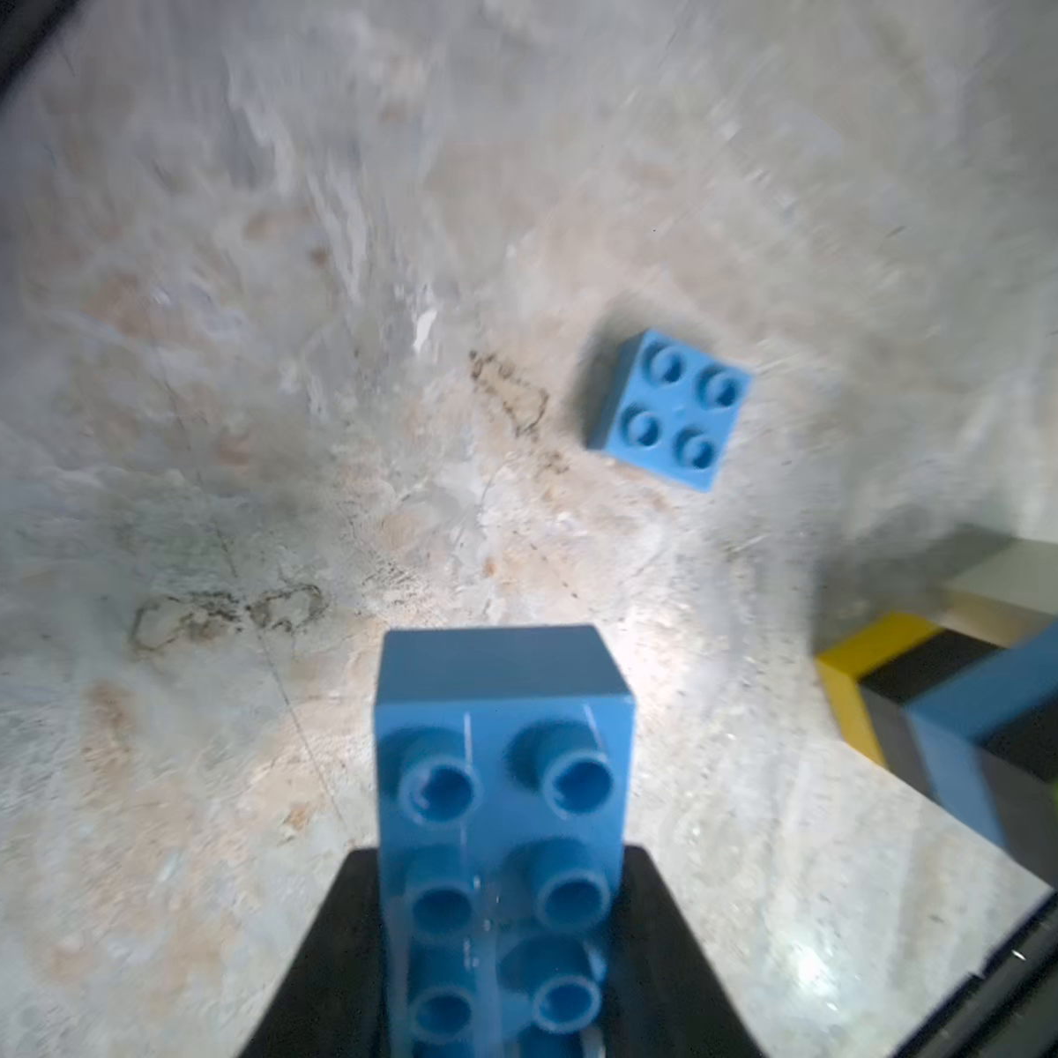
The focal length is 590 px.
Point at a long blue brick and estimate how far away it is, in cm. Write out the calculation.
Location: (503, 733)
Edges: (379, 841), (623, 841)
Size in the image = 623 - 379 = 244 px
Physical size ~ 2.9 cm
Depth = focal length * physical size / size in the image = 590 * 2.9 / 244 = 7.0 cm
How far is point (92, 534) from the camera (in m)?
0.164
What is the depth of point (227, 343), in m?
0.161
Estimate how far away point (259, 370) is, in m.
0.163
